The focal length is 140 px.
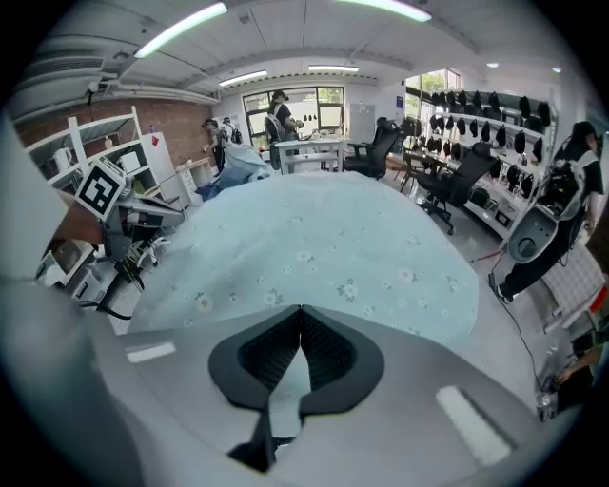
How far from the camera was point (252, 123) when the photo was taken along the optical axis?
169.51 inches

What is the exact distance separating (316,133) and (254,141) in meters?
4.41

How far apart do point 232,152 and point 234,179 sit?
27.4cm

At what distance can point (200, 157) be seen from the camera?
335.2 cm

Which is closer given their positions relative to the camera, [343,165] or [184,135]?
[343,165]

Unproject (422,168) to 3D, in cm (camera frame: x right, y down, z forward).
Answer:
(235.1, -136.5, 215.9)

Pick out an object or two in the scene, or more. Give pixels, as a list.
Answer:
- tablecloth [313, 248]

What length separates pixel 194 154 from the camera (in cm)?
311.9

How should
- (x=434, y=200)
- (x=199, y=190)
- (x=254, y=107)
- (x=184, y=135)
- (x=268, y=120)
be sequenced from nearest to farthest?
(x=199, y=190), (x=434, y=200), (x=268, y=120), (x=184, y=135), (x=254, y=107)

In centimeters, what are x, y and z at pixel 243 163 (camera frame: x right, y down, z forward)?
(-49.7, -62.7, 106.5)

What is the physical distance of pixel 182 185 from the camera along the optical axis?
237.0 cm

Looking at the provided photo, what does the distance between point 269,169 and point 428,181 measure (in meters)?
1.65

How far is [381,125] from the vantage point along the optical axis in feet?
5.25

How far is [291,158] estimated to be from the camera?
179.6 cm

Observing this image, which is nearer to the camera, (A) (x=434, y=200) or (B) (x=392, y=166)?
(A) (x=434, y=200)

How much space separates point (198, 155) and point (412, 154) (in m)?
5.05

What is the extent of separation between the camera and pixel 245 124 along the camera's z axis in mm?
4212

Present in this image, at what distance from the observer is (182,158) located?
8.852 ft
